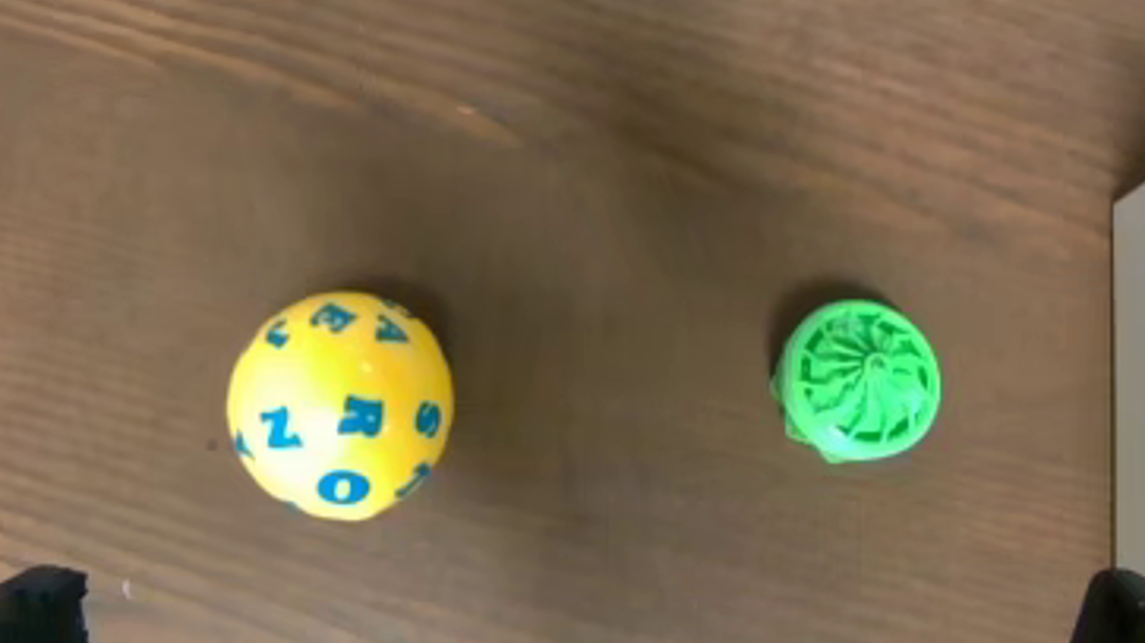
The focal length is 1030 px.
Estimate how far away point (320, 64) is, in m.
0.382
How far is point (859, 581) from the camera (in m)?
0.334
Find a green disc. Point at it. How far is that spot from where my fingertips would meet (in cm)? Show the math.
Where the fingertips would meet: pixel (556, 626), depth: about 9.5 cm
Green disc: pixel (856, 373), depth: about 32.6 cm
Ahead = object depth - fingertip depth = 32.6 - 9.5 = 23.1 cm
Right of the fingertips: about 9.3 cm
Down from the fingertips: about 0.1 cm
Distance = sqrt(ahead^2 + right^2 + down^2) = sqrt(23.1^2 + 9.3^2 + 0.1^2) = 24.9 cm
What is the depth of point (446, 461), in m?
0.337
